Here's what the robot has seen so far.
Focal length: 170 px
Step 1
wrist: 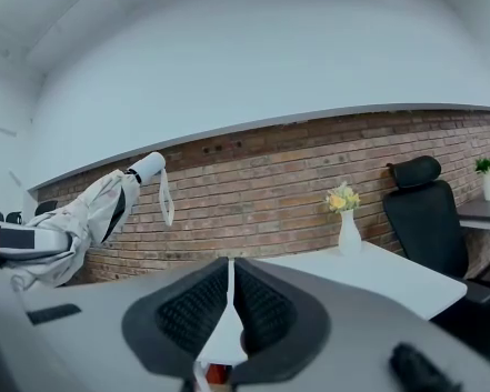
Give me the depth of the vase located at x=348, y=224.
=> 27.8 inches.
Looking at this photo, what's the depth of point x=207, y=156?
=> 36.9 inches.
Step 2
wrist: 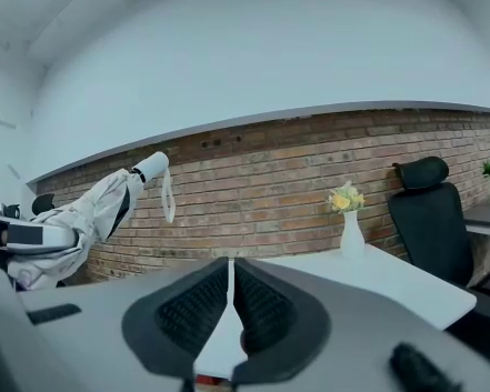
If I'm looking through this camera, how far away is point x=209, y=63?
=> 28.6 inches.
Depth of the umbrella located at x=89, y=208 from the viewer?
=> 6.1 inches.
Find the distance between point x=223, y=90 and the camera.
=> 28.4 inches.
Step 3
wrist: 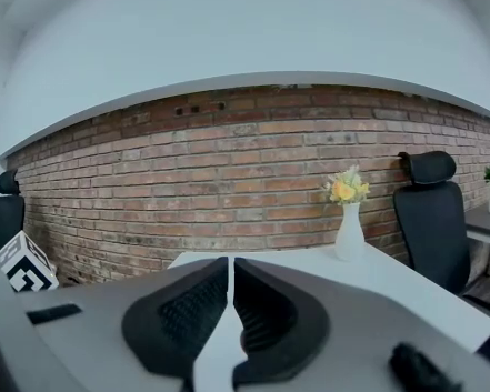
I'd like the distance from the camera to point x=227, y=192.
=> 27.1 inches.
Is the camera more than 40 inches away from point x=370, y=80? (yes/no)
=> No.
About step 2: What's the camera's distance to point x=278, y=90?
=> 27.2 inches.
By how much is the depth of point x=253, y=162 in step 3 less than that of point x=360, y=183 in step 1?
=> 6.8 inches.
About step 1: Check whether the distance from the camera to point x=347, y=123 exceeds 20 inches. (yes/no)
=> Yes.
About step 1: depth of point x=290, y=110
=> 29.8 inches.
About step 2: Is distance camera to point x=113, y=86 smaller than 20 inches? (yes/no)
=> No.
